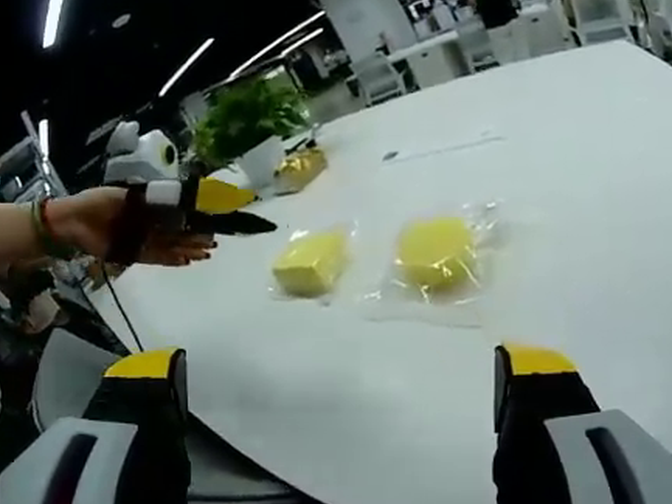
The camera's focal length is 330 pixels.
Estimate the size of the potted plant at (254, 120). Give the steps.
Physical size ≈ 27.9 cm
Opposite edges: (229, 163), (276, 84)
Apparent size = √((276 − 229)² + (163 − 84)²) = 92 px
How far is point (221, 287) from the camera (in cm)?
56.4
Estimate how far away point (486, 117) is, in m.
0.637
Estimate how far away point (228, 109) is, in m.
0.889
